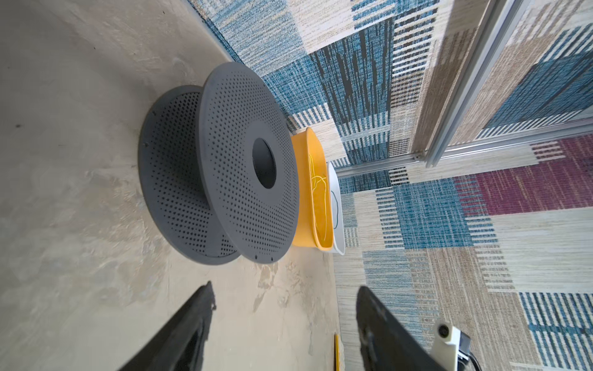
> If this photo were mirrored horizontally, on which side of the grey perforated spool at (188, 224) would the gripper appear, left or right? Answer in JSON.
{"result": "left"}
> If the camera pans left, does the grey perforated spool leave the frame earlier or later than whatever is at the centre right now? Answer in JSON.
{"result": "later"}
